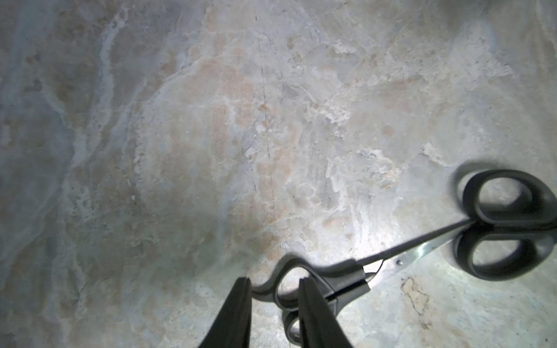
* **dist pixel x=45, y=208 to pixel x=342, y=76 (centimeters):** 20.0
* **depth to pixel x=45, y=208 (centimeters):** 11.6
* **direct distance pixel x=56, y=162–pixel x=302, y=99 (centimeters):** 15.4
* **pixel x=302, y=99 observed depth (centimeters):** 12.9
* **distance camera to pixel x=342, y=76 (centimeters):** 13.1
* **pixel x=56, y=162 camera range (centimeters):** 11.6
